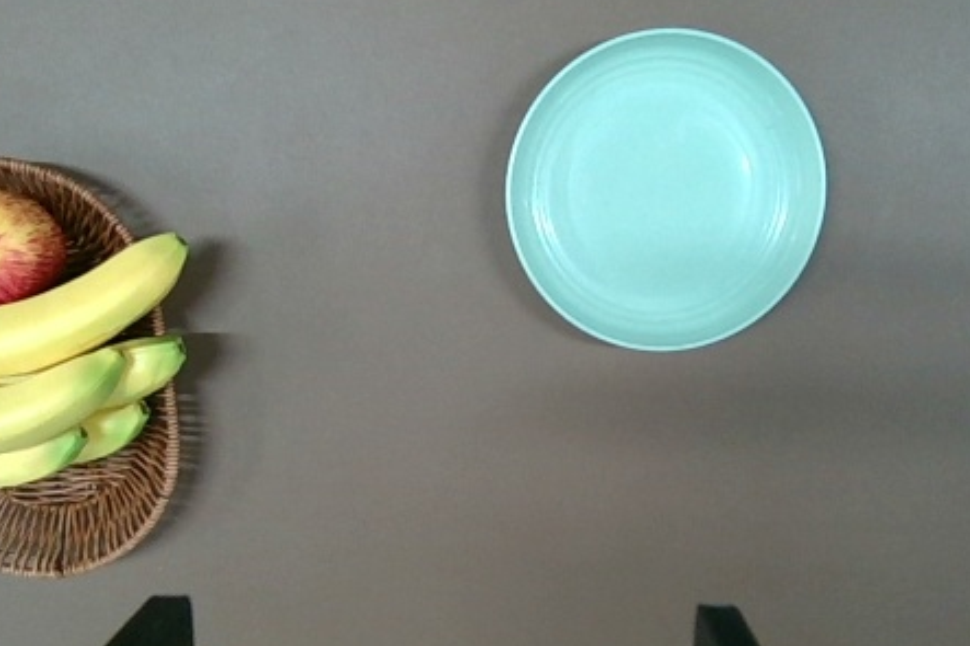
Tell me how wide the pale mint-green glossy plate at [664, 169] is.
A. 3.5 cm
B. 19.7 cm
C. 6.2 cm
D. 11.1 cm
B. 19.7 cm
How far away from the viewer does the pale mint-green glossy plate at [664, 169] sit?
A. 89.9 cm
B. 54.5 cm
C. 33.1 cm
B. 54.5 cm
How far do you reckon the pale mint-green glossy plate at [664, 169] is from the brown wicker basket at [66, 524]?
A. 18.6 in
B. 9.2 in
A. 18.6 in
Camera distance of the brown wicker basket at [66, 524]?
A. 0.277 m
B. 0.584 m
B. 0.584 m
